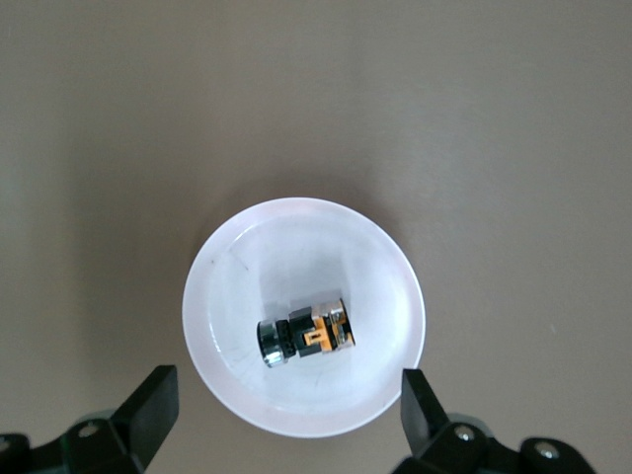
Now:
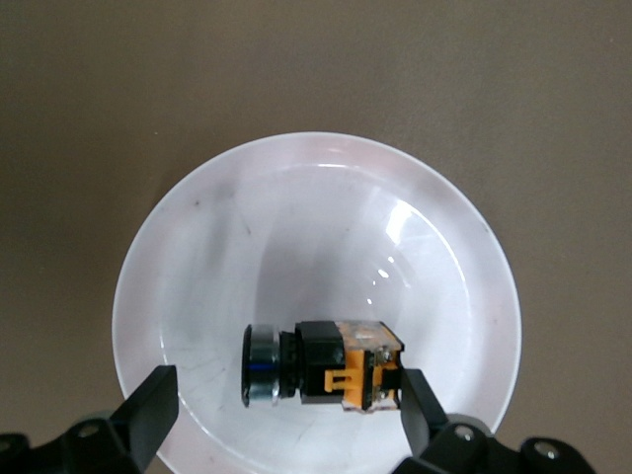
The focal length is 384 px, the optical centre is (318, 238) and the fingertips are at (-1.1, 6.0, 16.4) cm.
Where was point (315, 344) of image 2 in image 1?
[295, 321]
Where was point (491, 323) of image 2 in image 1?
[404, 279]
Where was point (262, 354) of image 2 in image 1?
[267, 336]
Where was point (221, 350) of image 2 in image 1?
[254, 342]
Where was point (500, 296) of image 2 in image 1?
[402, 262]
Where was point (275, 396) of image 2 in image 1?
[282, 357]
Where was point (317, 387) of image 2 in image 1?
[302, 345]
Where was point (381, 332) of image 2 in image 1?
[337, 304]
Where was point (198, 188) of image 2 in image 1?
[210, 253]
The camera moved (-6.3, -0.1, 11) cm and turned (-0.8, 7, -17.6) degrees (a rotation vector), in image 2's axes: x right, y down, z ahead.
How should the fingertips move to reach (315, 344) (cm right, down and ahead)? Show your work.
In image 1: (295, 321)
Lens distortion: small
Corrected for the turn = (295, 321) rotated by (0.8, -7, 17.6) degrees = (224, 299)
Shift in x = 224 - 315 = -91 px
Pixels from centre = 224 - 318 = -94 px
Depth = (focal length * move right - pixels from centre * move ahead) / shift = (384 * (-6.3) - (-94) * 11) / (-91) = (-2419.2 - (-1034)) / (-91) = -1385.2 / (-91) = 15.2 cm
Right of the camera = (x - centre x) * depth / focal length = (315 - 318) * 15.2 / 384 = -0.1 cm
Down from the camera = (y - centre y) * depth / focal length = (344 - 238) * 15.2 / 384 = 4.2 cm
Offset = (right, down, depth) - fingertips = (-0.1, 4.2, 15.2) - (-1.1, 6.0, 16.4) = (1.0, -1.8, -1.2) cm
Between the fingers? no
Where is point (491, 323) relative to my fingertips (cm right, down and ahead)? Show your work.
In image 1: (404, 279)
Lens distortion: small
Corrected for the turn = (404, 279) rotated by (0.8, -7, 17.6) degrees = (341, 290)
Shift in x = 341 - 491 = -150 px
Pixels from centre = 341 - 318 = 23 px
Depth = (focal length * move right - pixels from centre * move ahead) / shift = (384 * (-6.3) - 23 * 11) / (-150) = (-2419.2 - 253) / (-150) = -2672.2 / (-150) = 17.8 cm
Right of the camera = (x - centre x) * depth / focal length = (491 - 318) * 17.8 / 384 = 8.0 cm
Down from the camera = (y - centre y) * depth / focal length = (323 - 238) * 17.8 / 384 = 3.9 cm
Offset = (right, down, depth) - fingertips = (8.0, 3.9, 17.8) - (-1.1, 6.0, 16.4) = (9.1, -2.1, 1.4) cm
Between the fingers? no
